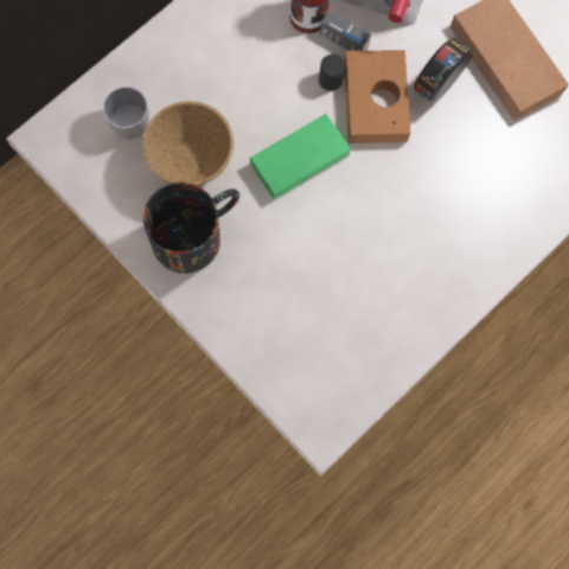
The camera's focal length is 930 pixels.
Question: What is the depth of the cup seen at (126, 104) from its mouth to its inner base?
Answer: approximately 4 cm

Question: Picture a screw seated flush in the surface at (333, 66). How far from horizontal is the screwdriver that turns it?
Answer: approximately 90 deg

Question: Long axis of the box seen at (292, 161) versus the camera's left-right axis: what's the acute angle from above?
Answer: approximately 32 deg

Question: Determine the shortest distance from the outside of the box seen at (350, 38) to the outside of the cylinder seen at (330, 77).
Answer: approximately 3 cm

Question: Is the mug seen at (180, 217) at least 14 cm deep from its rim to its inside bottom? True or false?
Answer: false

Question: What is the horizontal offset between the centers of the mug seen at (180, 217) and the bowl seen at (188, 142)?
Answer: approximately 11 cm

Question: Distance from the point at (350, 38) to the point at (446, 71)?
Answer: approximately 15 cm

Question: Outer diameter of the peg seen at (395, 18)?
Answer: approximately 2 cm

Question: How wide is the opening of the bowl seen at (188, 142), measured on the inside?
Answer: approximately 11 cm

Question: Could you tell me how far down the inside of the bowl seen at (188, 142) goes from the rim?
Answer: approximately 5 cm

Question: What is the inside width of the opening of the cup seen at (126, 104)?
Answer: approximately 6 cm

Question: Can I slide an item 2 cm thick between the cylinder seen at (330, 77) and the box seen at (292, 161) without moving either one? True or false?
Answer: true

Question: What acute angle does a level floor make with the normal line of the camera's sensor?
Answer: approximately 76 deg

